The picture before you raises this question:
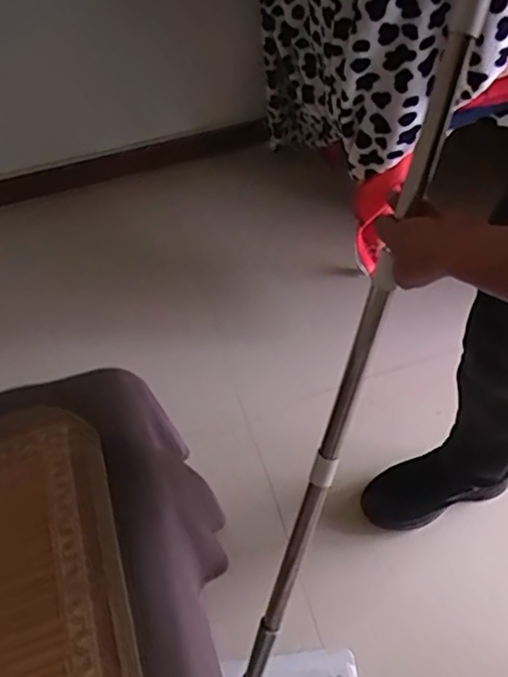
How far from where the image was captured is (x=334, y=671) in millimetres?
951

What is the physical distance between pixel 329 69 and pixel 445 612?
0.865 meters

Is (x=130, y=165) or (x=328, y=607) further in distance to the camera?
(x=130, y=165)

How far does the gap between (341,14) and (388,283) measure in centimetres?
43.9

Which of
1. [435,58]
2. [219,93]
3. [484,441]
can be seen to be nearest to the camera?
[435,58]

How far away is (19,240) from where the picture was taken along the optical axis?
167.5cm

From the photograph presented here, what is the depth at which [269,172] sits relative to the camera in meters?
1.548

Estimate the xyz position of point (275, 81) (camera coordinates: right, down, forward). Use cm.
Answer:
(5.0, -59.6, 134.9)

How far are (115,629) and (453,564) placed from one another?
0.663 m

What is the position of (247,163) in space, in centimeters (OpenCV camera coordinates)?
(-1.6, -45.9, 154.6)

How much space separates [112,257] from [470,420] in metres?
1.168

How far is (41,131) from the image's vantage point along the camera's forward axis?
135.4 centimetres

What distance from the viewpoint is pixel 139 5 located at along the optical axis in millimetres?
1026

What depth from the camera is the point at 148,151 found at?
1549 mm

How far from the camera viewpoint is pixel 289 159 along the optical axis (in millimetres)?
1534

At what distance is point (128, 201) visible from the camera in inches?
64.83

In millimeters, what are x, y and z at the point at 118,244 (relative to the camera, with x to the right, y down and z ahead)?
(-384, -278, 1753)

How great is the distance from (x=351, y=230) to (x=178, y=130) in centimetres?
52.2

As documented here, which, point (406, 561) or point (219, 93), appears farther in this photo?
point (219, 93)

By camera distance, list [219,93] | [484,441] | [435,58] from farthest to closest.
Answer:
[219,93] > [484,441] > [435,58]

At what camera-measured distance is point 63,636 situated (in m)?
0.538

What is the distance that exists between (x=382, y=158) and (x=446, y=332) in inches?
16.46

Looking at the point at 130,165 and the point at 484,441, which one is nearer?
the point at 484,441
